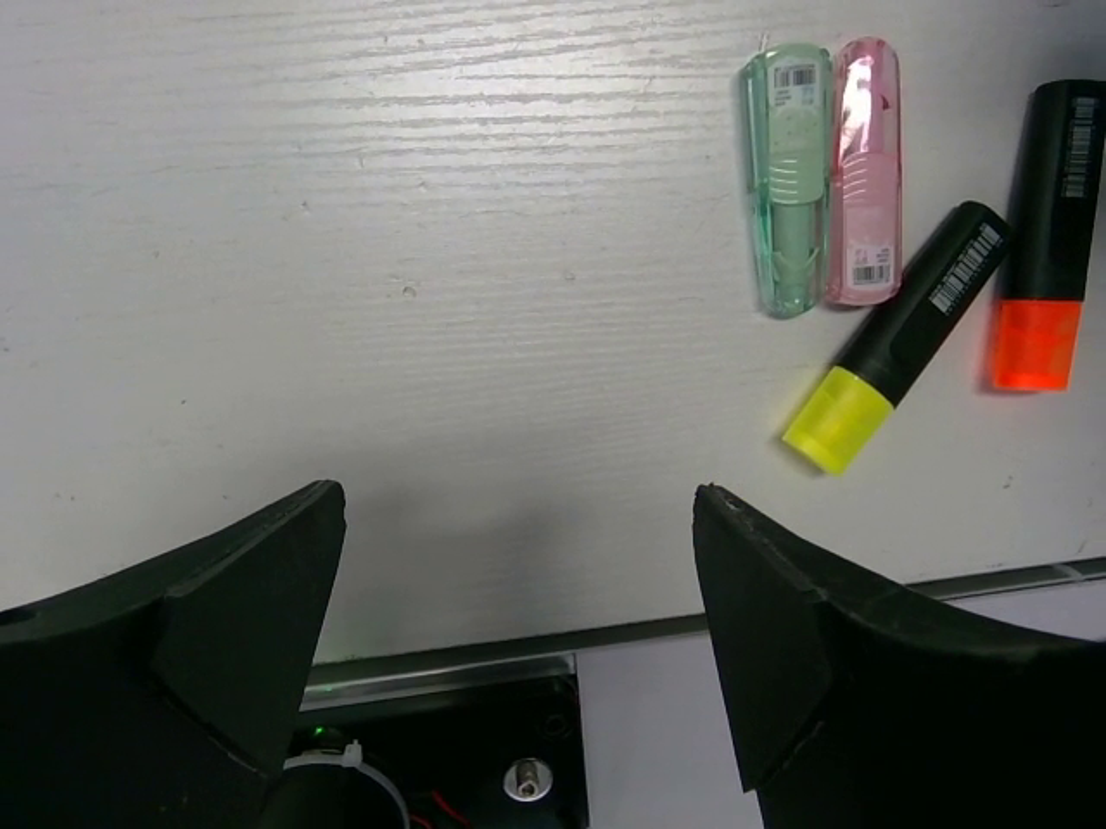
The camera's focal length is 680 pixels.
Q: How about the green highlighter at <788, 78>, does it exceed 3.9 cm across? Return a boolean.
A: false
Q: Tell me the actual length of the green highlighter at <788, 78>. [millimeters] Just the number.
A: 86
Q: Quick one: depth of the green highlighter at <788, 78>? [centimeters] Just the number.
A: 21.1
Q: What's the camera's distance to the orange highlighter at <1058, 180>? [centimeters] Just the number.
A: 22.8
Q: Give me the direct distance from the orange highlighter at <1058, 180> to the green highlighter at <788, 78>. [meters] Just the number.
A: 0.103
